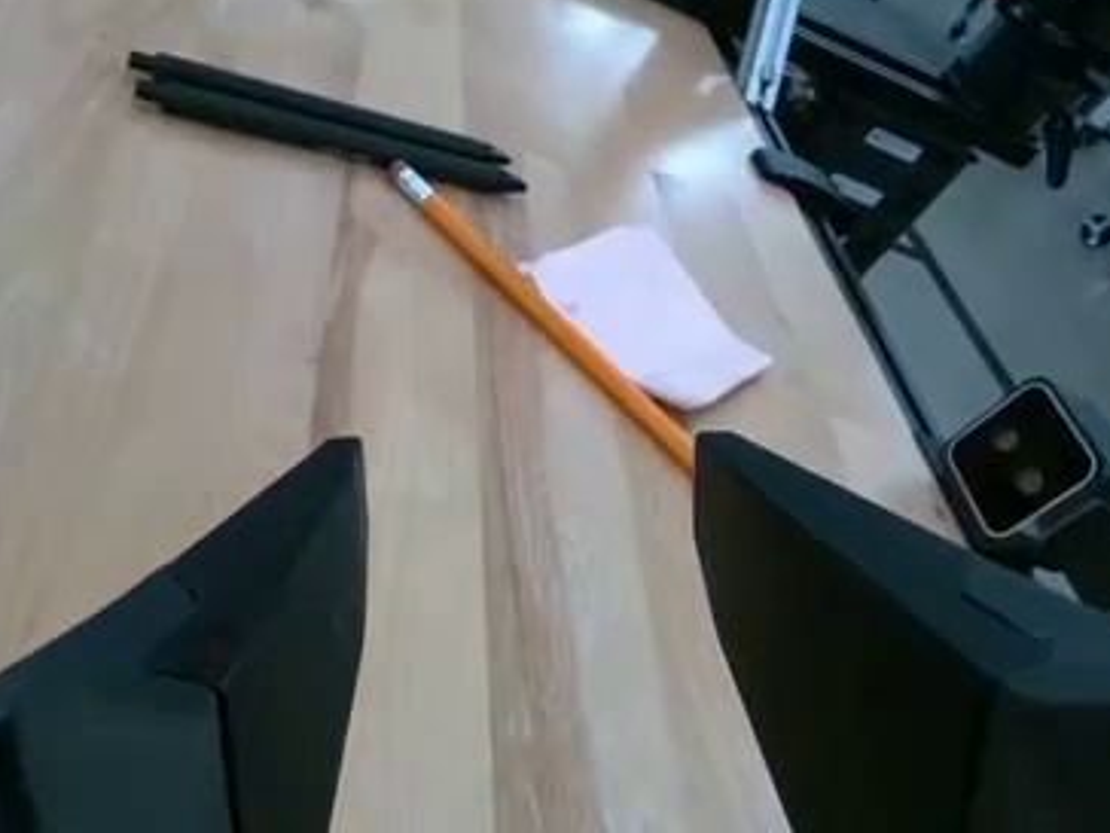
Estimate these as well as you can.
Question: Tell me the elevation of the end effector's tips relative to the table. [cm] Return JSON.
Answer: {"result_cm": 10.3}

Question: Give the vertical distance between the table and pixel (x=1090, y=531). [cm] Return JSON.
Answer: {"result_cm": 3.0}

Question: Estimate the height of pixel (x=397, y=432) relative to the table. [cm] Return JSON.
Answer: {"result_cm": 0.0}

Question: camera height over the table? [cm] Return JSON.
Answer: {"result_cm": 17.6}

